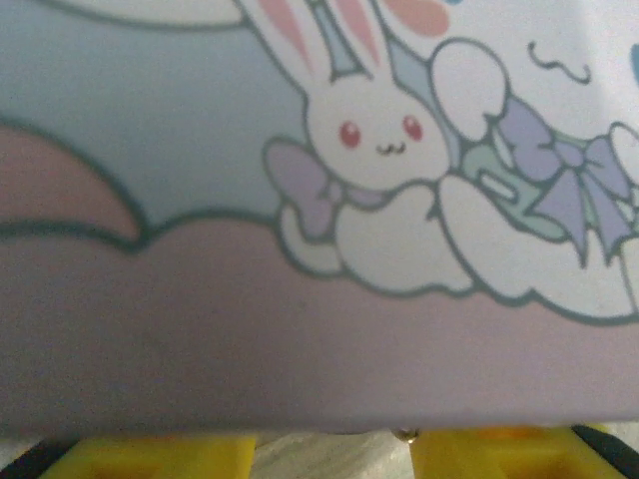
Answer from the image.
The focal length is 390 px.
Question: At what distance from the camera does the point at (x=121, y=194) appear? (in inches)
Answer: 1.2 inches

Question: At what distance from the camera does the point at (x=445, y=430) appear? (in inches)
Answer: 2.4 inches

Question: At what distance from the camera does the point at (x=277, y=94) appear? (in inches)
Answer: 1.4 inches

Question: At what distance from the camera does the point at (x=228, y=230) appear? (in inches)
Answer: 1.3 inches

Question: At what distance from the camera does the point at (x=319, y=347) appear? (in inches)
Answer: 1.4 inches

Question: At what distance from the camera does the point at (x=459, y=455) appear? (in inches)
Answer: 2.2 inches

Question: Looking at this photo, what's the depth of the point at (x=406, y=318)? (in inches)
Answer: 1.5 inches

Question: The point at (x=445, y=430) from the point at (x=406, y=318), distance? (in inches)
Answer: 1.4 inches

